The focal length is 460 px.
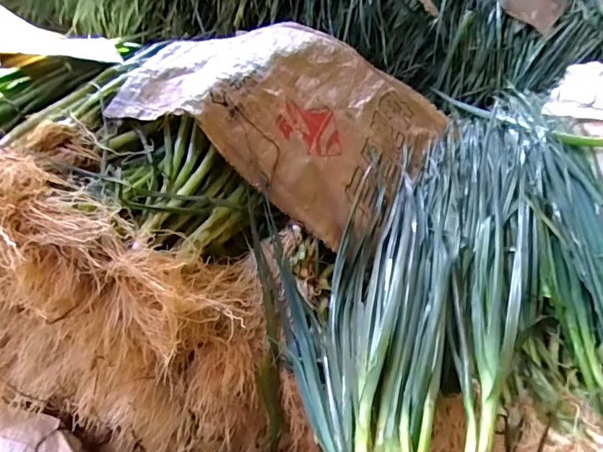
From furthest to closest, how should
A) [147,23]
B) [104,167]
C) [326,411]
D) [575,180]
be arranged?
1. [147,23]
2. [575,180]
3. [104,167]
4. [326,411]

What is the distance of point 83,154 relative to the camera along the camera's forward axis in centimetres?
53.6

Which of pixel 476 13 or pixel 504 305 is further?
pixel 476 13

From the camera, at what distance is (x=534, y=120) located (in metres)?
0.84

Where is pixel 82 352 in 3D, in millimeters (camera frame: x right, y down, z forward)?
(-250, 145, 528)

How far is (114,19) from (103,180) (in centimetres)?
88.5

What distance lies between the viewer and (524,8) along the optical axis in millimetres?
1233

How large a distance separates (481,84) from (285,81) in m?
0.68

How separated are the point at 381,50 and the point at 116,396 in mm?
968

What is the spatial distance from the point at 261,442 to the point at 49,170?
16.05 inches

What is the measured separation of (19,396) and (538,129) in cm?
85.8

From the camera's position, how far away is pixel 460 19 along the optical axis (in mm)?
1250

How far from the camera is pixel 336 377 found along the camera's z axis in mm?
454

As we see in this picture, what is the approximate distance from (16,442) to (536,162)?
885 millimetres

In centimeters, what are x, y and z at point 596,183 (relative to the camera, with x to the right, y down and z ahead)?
(43.1, -6.2, 68.3)

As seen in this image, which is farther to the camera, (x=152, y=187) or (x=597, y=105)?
(x=597, y=105)

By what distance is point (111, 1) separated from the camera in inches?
47.12

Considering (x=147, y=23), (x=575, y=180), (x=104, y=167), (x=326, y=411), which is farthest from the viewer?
(x=147, y=23)

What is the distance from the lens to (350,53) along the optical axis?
3.024ft

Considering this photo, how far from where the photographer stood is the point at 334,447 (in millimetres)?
385

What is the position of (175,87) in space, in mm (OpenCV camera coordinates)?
(-164, -181, 605)

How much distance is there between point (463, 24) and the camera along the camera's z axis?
1243 mm

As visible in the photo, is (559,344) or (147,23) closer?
(559,344)
